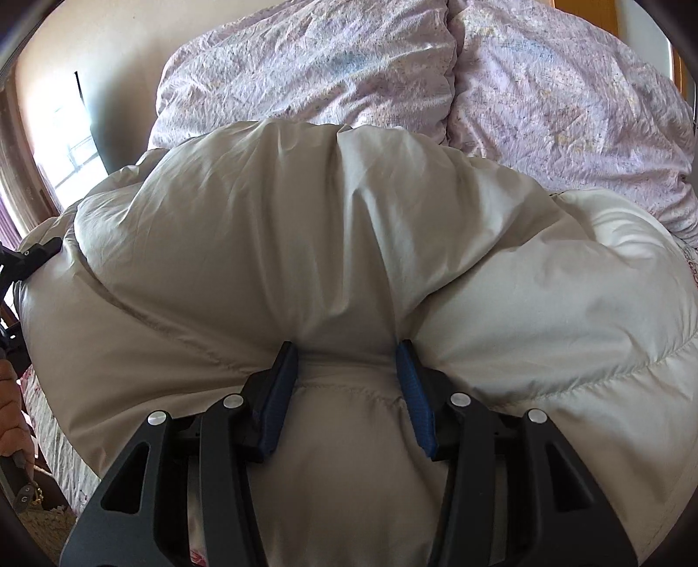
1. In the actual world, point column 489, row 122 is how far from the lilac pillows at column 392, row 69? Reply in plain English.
From point column 489, row 122 to the lilac pillows at column 392, row 69 it is 0.142 m.
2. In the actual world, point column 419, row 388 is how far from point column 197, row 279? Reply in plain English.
From point column 419, row 388 to point column 197, row 279 it is 0.100 m.
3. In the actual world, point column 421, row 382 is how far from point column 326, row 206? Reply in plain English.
From point column 421, row 382 to point column 326, row 206 it is 0.077 m.
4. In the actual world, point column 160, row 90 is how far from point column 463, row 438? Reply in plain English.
From point column 160, row 90 to point column 463, row 438 it is 0.764 m.
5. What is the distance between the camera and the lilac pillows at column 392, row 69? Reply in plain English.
The estimated depth of the lilac pillows at column 392, row 69 from the camera is 0.256 m.
